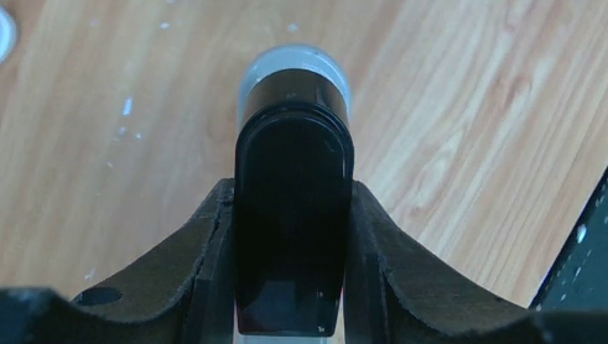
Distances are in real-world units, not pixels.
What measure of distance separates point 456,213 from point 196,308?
0.189 meters

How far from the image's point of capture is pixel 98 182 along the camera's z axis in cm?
23.6

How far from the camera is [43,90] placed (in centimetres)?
22.4

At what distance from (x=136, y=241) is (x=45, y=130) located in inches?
2.48

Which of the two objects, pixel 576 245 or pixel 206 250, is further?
pixel 576 245

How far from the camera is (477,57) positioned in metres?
0.234

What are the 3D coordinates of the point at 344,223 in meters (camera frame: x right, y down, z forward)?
(0.009, 0.012, 0.125)

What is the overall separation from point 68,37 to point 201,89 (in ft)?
0.194

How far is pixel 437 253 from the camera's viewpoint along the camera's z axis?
0.256 metres

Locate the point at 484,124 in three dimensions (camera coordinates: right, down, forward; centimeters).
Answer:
(8.2, -2.2, 24.2)

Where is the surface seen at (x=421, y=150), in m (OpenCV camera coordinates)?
(0.053, -0.010, 0.243)

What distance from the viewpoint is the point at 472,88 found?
0.778ft

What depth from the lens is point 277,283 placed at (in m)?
0.130

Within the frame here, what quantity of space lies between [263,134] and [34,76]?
15.3 cm

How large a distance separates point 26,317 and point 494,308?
5.6 centimetres

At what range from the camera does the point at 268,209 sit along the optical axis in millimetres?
123

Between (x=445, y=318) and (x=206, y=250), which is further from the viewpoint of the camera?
(x=206, y=250)

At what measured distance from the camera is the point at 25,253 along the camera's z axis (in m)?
0.241

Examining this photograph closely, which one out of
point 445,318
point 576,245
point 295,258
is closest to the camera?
point 445,318

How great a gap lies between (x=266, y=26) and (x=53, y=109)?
3.86 inches

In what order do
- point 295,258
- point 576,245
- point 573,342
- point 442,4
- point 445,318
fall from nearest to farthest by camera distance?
1. point 573,342
2. point 445,318
3. point 295,258
4. point 442,4
5. point 576,245

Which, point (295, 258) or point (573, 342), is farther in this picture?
point (295, 258)

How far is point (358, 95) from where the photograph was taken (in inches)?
9.24
